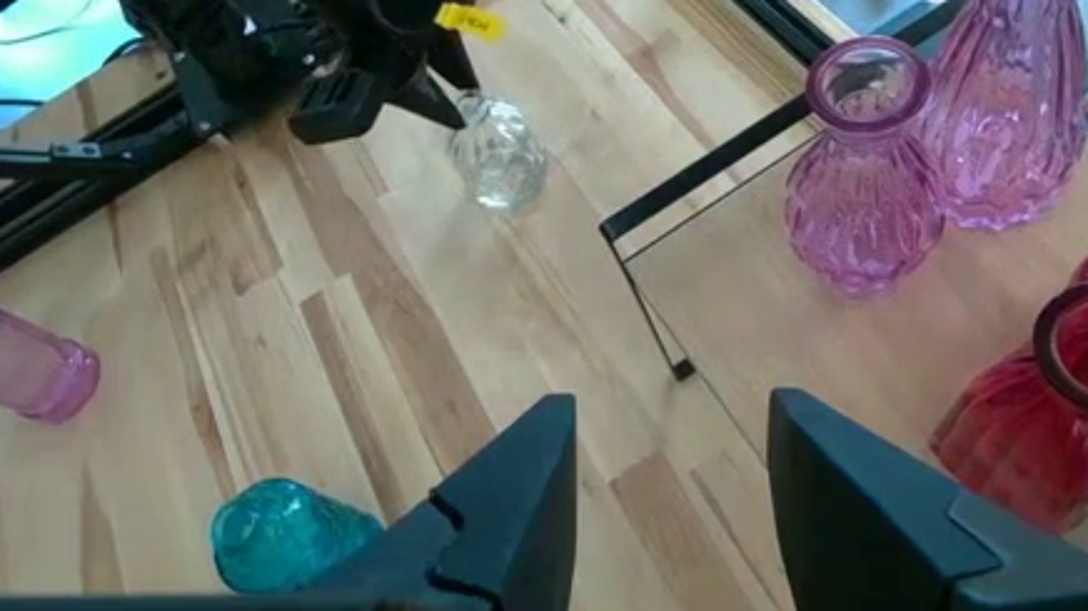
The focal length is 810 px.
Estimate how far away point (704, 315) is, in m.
0.35
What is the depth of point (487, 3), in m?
0.71
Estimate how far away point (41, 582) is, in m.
0.55
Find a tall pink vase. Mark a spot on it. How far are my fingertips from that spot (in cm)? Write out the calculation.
Where the fingertips would meet: pixel (676, 422), depth: about 10.9 cm
Tall pink vase: pixel (1006, 123), depth: about 29.4 cm
Ahead = object depth - fingertip depth = 29.4 - 10.9 = 18.5 cm
Right of the fingertips: about 13.9 cm
Down from the fingertips: about -7.7 cm
Distance = sqrt(ahead^2 + right^2 + down^2) = sqrt(18.5^2 + 13.9^2 + (-7.7)^2) = 24.4 cm
